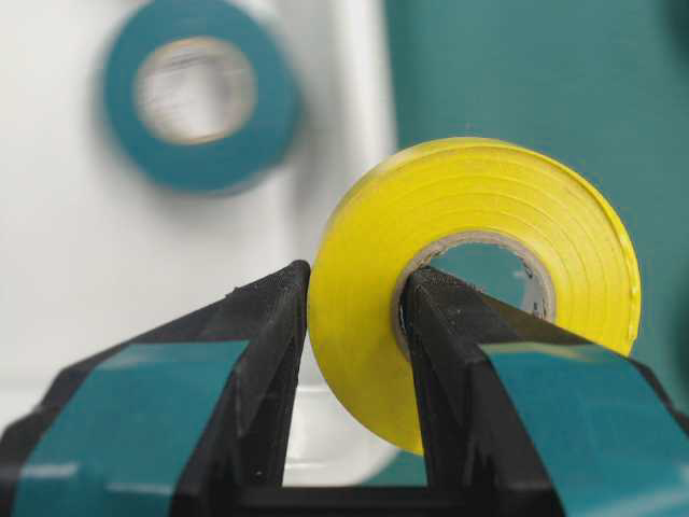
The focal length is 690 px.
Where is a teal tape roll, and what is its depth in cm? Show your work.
Location: (178, 31)
Opposite edges: (103, 95), (297, 95)
Apparent size = 297 - 103 = 194 px
True size ~ 6.9 cm
Distance = focal length * true size / apparent size = 690 * 6.9 / 194 = 24.5 cm
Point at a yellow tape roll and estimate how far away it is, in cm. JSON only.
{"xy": [450, 191], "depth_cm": 14.4}
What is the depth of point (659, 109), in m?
0.239
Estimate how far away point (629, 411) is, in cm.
7.4
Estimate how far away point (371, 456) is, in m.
0.208
